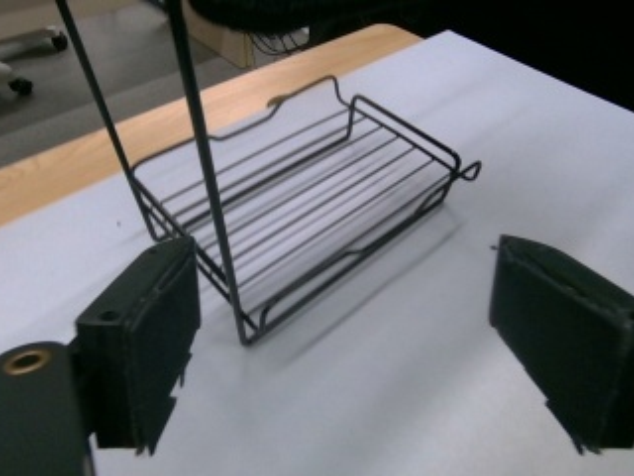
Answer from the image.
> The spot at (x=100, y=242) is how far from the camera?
Maybe 298 mm.
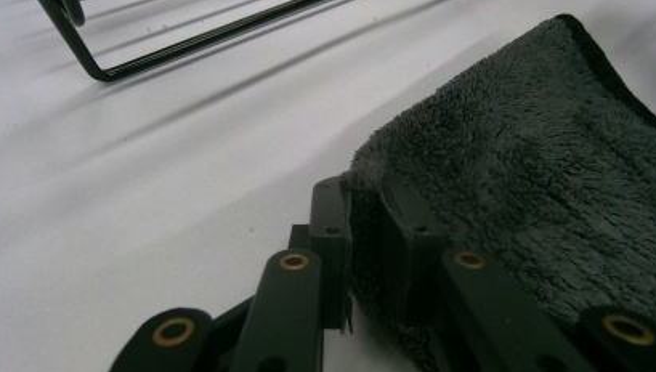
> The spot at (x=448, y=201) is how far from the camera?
Maybe 94 mm.
